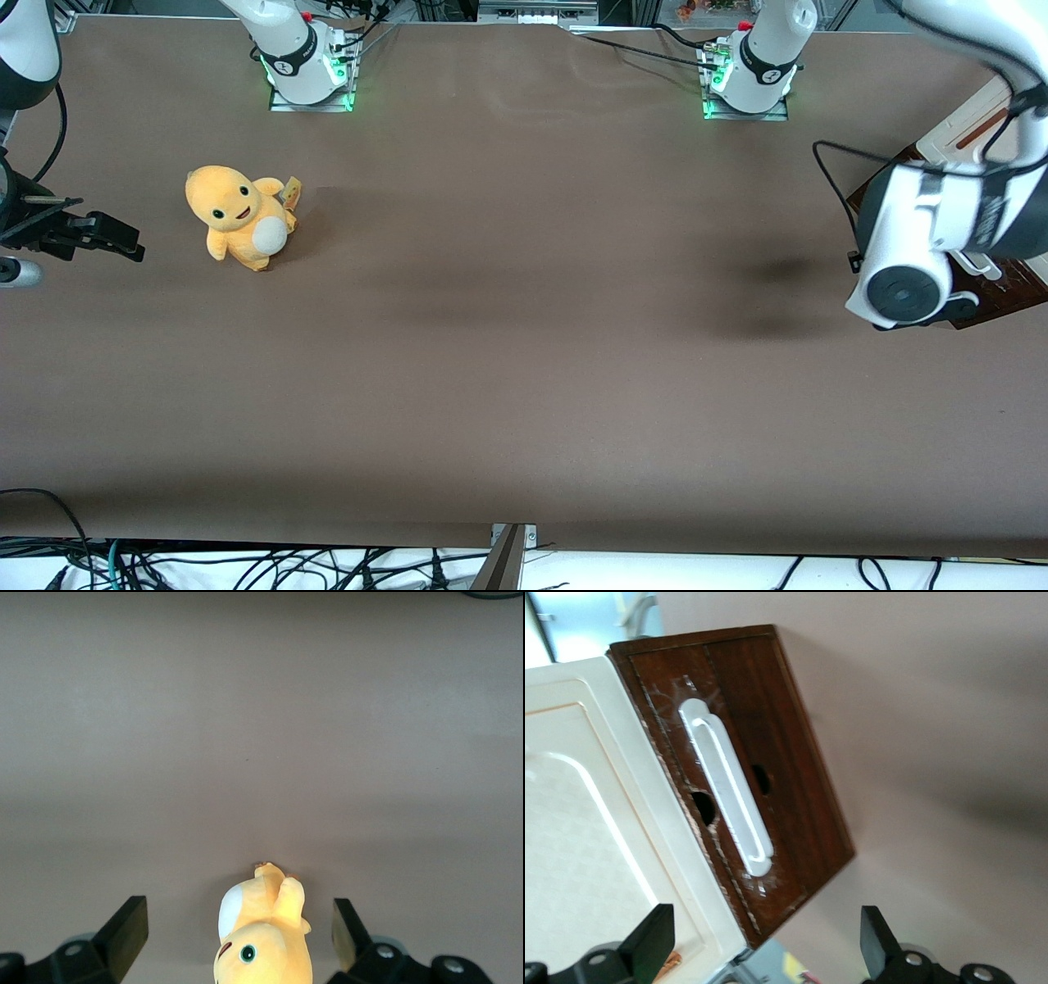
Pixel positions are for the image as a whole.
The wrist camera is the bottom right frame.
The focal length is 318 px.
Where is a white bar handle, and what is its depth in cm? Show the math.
Location: (727, 789)
Endpoints: (692, 699), (767, 872)
Span in the image = √((767 − 692)² + (872 − 699)²) = 189 px
Real span ≈ 20.8 cm
Depth = focal length × real span ÷ span in the image = 318 × 20.8 ÷ 189 = 35.0 cm
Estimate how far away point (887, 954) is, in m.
0.111
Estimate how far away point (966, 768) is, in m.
0.317
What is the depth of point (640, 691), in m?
0.298
